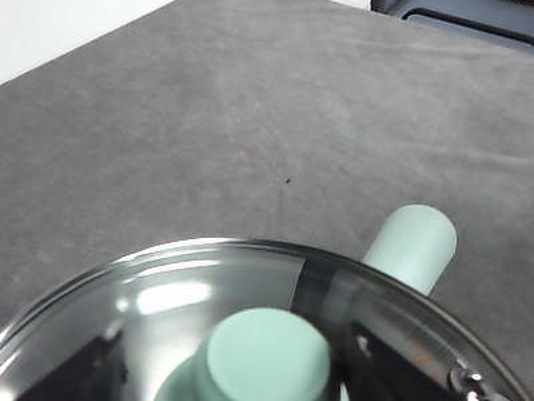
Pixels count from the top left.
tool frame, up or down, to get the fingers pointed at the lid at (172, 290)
Down.
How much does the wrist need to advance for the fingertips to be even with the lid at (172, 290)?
About 8.0 cm.
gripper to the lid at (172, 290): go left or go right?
Left.
